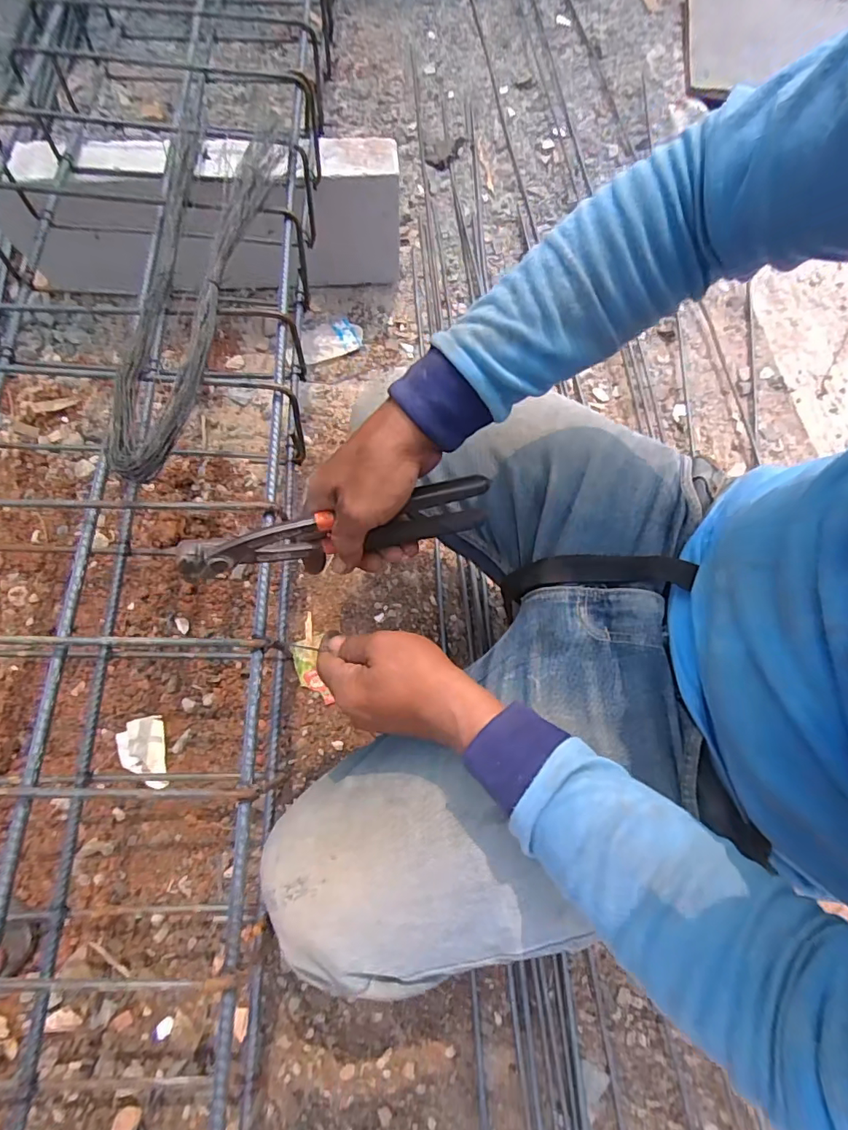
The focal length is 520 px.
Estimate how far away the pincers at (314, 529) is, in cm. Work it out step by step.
Edges: (176, 564), (490, 487)
Physical span ≈ 23.4 cm
Apparent span = √((490 − 176)² + (564 − 487)²) = 323 px
Depth = focal length × physical span ÷ apparent span = 520 × 23.4 ÷ 323 = 37.7 cm
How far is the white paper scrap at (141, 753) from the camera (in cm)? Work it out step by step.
Edges: (151, 716), (151, 789)
Physical span ≈ 8.8 cm
Apparent span = 789 − 716 = 73 px
Depth = focal length × physical span ÷ apparent span = 520 × 8.8 ÷ 73 = 62.7 cm
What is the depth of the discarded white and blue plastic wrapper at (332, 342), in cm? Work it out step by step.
Edges: (302, 349), (363, 332)
Physical span ≈ 10.6 cm
Apparent span = √((363 − 302)² + (349 − 332)²) = 63 px
Depth = focal length × physical span ÷ apparent span = 520 × 10.6 ÷ 63 = 87.5 cm
